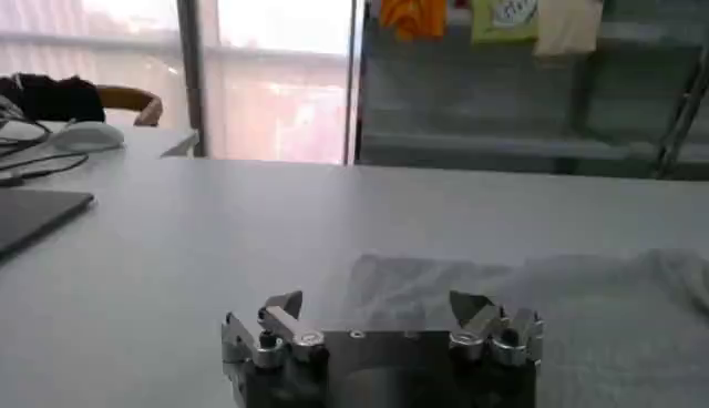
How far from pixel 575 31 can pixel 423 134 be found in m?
0.52

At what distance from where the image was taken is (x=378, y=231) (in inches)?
15.71

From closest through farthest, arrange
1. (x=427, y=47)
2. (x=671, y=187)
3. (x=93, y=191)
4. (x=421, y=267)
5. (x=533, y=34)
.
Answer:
(x=421, y=267) → (x=93, y=191) → (x=671, y=187) → (x=533, y=34) → (x=427, y=47)

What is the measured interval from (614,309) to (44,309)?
427 millimetres

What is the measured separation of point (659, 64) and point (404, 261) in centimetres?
164.3

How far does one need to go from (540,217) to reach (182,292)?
41.4cm

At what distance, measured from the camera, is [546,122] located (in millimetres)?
1473

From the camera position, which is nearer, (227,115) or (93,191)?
(93,191)

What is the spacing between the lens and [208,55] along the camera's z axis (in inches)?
62.51

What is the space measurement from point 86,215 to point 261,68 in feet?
4.51

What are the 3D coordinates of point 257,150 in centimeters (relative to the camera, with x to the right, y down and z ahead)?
(-46.8, -27.9, 174.5)

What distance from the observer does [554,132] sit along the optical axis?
4.389 feet

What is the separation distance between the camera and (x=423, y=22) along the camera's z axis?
1006 mm

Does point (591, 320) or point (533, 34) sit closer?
point (591, 320)

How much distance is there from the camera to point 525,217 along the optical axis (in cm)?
46.0

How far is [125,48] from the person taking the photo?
1.58 metres

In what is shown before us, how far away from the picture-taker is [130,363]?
21.7 cm

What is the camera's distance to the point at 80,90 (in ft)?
4.58

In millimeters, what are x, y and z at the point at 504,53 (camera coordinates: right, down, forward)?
(578, -600, 1410)

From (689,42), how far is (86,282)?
1.48 m

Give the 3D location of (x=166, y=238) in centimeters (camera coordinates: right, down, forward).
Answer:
(-18.4, 2.9, 35.4)

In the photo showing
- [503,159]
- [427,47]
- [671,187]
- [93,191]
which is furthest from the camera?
[503,159]

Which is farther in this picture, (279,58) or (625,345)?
(279,58)
